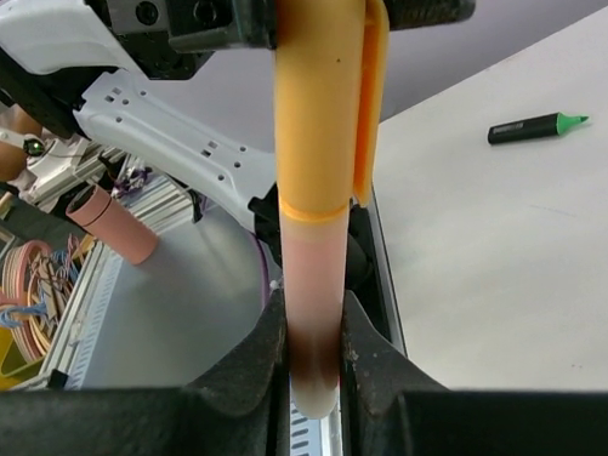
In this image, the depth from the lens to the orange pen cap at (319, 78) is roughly 0.07 metres.
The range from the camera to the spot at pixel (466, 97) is 0.60 metres.
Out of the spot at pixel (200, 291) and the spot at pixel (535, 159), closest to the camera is the spot at pixel (535, 159).
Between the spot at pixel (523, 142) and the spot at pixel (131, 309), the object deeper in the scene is the spot at pixel (131, 309).
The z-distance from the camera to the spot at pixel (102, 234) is 0.73 metres.
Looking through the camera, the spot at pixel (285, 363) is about 0.09 metres away.
